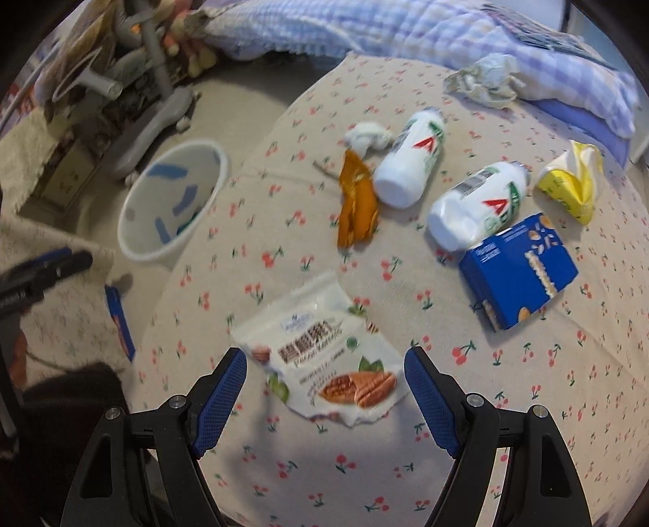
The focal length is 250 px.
Prompt: Does the camera see the cherry-print tablecloth at (525, 403) from a shorter distance than the spot at (392, 82)?
Response: Yes.

Prompt: In this image, is the spot at (181, 222) over 0.3 m away from the camera?
Response: Yes.

Prompt: How long would a straight line from the spot at (181, 222) to the cherry-print tablecloth at (525, 403) be in m? Roughly is fine.
Response: 0.52 m.

